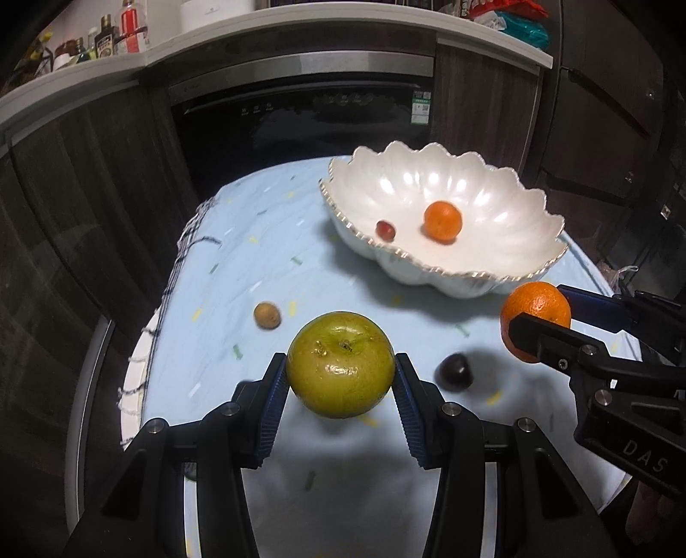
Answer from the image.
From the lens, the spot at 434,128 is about 504 millimetres away.
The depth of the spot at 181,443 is 61 millimetres.
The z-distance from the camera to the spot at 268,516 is 122 millimetres.
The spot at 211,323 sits 223 millimetres from the camera.
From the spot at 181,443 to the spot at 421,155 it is 414 millimetres.
